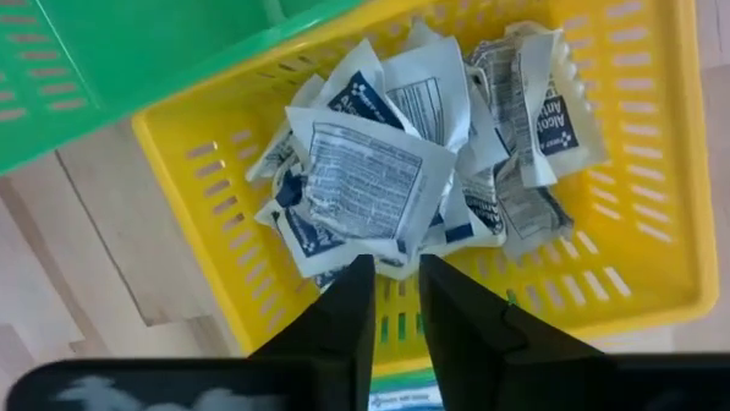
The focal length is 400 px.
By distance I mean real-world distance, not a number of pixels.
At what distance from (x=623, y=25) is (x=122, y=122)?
200 mm

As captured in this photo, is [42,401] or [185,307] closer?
[42,401]

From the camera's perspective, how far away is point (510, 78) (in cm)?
13.5

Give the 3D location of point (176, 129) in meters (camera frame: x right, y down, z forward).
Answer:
(-0.062, -0.025, 0.130)

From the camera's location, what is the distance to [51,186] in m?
0.200

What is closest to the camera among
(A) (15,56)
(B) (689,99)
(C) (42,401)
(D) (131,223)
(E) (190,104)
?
(C) (42,401)

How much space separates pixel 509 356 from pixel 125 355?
245 mm

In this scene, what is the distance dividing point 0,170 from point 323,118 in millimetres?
113

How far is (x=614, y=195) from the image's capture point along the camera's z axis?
145 mm

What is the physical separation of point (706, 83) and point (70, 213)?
11.46 inches

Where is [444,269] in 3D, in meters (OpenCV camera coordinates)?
(0.020, 0.016, 0.100)

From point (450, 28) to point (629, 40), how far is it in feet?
0.173

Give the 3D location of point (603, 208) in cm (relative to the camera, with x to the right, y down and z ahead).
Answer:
(9.3, 0.1, 15.3)

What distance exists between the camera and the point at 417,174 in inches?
4.63

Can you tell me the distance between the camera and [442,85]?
11.8 centimetres

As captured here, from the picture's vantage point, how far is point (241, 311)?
0.468 feet

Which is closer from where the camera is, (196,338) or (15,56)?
(15,56)

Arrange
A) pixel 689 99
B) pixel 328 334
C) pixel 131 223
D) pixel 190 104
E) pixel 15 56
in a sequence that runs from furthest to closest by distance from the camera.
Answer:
pixel 131 223
pixel 15 56
pixel 190 104
pixel 689 99
pixel 328 334

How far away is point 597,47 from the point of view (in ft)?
0.419

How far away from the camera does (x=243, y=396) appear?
0.115 ft

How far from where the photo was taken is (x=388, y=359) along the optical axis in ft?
0.465

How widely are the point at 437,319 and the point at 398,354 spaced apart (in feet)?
0.177

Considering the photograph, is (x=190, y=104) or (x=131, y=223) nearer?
(x=190, y=104)
